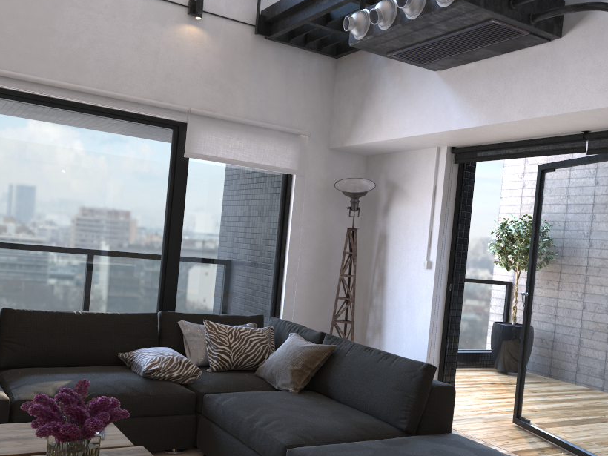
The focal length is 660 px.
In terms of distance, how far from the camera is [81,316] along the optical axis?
4.06 m

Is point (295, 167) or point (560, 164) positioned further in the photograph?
point (295, 167)

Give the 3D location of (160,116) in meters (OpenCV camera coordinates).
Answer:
(-1.03, -0.80, 4.76)

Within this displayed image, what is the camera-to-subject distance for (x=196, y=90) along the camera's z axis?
4901 millimetres

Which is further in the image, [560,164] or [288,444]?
[560,164]

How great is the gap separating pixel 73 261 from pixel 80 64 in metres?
1.34

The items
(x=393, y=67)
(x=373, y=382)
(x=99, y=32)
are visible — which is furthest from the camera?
(x=393, y=67)

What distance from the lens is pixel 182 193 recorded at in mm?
4915

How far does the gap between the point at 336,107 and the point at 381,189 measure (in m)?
0.77

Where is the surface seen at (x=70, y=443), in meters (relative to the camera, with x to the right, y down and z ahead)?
(-0.79, 0.72, 2.18)

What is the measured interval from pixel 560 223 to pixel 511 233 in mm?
2739

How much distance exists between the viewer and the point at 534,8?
3.49 metres

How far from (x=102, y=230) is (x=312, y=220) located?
1.69 metres

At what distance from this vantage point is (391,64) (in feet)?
16.0

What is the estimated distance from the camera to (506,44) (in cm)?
376

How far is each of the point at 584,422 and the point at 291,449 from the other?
8.29 feet

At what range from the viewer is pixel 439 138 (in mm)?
4580

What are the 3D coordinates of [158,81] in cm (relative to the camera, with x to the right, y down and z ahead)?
(-104, -104, 475)

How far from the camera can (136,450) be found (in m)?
2.54

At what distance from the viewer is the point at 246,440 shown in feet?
10.3

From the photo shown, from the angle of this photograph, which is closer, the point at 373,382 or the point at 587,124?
the point at 373,382

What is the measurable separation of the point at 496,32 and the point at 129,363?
9.30ft

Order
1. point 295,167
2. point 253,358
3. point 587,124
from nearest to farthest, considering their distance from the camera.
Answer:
point 587,124 → point 253,358 → point 295,167
